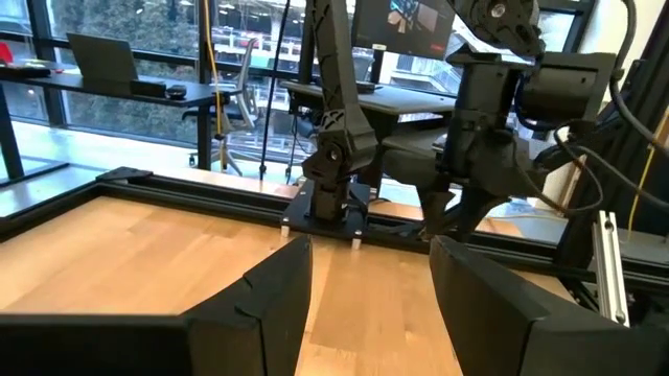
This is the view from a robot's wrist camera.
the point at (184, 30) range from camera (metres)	2.60
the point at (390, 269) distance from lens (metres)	0.46
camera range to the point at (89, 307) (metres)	0.32
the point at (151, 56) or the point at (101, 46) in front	point at (101, 46)
